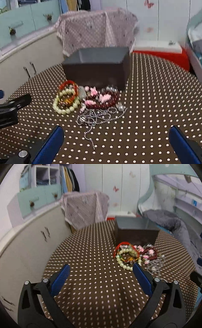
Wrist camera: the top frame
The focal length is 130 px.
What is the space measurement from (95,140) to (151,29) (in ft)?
5.368

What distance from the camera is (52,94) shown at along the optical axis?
31.6 centimetres

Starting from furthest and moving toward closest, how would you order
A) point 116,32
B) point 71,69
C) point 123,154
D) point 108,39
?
point 116,32 > point 108,39 > point 71,69 > point 123,154

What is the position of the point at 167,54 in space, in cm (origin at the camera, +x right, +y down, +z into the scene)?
(69.7, -30.2, 126.0)

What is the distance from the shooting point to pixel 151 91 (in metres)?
0.264

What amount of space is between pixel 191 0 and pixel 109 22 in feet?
3.703

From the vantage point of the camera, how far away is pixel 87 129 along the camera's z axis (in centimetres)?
21.1

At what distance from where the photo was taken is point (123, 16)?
3.946 feet

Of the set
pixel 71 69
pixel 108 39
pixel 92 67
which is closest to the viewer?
pixel 92 67

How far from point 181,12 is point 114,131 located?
165.8cm

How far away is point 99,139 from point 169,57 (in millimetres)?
1355

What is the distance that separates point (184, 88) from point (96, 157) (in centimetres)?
23.1

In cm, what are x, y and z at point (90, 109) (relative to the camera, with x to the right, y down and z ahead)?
(-2.1, 5.3, 24.7)

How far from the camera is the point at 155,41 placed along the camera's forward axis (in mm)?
1497

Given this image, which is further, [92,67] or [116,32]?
[116,32]

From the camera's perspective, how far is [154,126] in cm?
19.1

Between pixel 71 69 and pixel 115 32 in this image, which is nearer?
pixel 71 69

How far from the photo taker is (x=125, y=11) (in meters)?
1.236

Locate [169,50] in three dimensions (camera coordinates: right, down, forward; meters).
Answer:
(0.733, -0.354, 1.260)

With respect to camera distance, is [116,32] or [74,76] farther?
[116,32]

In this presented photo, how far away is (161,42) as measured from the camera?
1441 mm

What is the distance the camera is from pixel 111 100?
262mm

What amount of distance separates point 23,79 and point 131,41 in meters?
1.116
